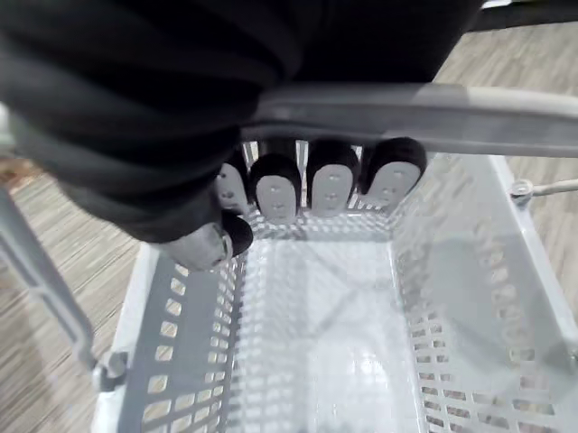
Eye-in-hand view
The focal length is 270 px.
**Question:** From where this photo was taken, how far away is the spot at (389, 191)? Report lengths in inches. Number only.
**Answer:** 3.4

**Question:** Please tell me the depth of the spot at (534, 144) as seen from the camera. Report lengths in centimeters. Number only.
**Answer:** 7.7

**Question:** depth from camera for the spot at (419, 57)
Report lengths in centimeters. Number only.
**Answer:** 6.3

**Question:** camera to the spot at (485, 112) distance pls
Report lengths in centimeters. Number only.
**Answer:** 6.9

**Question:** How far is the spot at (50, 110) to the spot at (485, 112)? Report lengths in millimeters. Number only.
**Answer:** 92

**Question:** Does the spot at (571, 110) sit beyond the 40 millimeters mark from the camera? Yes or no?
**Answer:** yes

